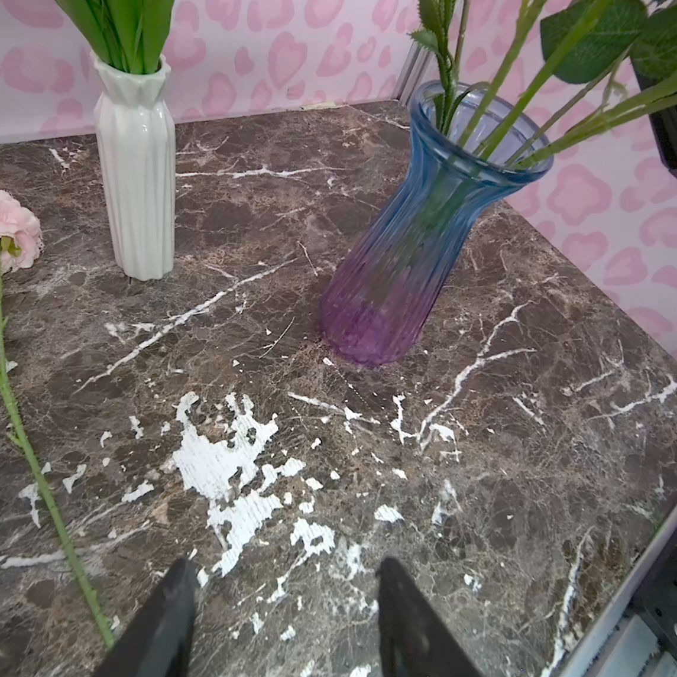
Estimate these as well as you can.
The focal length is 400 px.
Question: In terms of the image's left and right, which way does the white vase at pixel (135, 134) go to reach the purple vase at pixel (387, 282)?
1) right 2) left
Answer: 1)

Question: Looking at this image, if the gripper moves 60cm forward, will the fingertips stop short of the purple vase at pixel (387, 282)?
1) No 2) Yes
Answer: 1)

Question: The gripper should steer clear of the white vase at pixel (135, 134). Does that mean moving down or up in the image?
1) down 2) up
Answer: 1)

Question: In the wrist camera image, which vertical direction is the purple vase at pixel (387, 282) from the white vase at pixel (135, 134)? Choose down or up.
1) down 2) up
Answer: 1)

